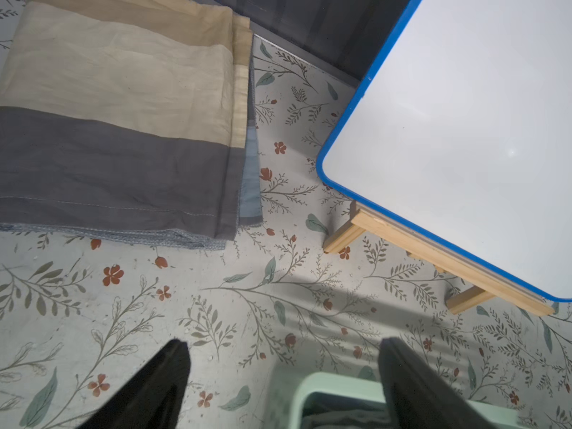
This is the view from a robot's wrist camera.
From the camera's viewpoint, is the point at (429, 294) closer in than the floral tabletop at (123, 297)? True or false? False
